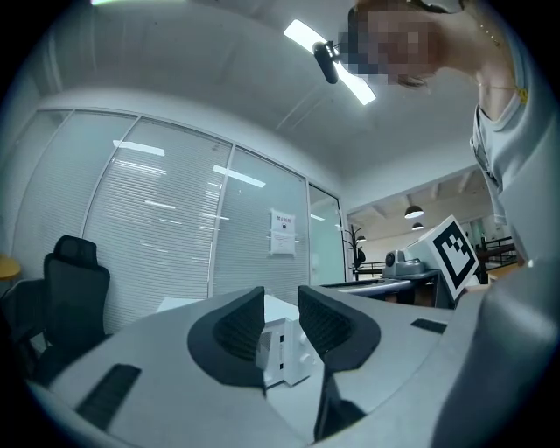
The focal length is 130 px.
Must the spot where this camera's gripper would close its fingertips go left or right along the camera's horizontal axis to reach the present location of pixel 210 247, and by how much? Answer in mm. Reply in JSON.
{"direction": "left", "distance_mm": 559}

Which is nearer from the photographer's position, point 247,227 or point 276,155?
point 247,227

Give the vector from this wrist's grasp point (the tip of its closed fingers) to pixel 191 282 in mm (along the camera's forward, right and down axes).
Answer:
(689, -659, 385)

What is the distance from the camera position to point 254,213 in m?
1.249

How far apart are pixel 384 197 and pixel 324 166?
1181 mm

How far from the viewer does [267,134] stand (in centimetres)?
163.0

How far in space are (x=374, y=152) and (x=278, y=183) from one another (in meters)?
2.046

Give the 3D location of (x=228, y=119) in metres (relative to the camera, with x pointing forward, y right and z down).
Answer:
(1.312, -0.639, -1.256)

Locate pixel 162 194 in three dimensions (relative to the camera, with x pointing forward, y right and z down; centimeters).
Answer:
(79.7, -90.7, -20.8)

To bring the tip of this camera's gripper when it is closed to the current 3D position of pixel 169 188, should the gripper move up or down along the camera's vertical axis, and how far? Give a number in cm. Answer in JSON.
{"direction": "up", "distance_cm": 31.6}

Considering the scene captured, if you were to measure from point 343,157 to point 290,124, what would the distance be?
136.1 cm

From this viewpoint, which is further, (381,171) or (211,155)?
(381,171)

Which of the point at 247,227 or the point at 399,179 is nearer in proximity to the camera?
the point at 247,227

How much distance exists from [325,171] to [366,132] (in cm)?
129.8

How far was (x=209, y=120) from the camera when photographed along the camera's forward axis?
1155mm

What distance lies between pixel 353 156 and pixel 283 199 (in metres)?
2.051

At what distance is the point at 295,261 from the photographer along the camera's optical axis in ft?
4.612

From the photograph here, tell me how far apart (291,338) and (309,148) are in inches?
99.52

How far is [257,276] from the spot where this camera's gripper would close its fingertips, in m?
1.121

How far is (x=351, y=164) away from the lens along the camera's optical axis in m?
2.401

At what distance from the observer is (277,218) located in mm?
1401

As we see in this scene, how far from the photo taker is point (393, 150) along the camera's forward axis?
1721mm

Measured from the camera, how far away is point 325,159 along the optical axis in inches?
94.58

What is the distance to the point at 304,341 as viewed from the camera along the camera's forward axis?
11.97 inches

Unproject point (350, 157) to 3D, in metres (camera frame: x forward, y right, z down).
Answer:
(2.438, 1.465, -1.372)

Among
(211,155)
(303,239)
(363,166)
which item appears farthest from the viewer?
(363,166)

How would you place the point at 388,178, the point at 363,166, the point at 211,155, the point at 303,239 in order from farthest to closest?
the point at 363,166 > the point at 388,178 > the point at 303,239 > the point at 211,155
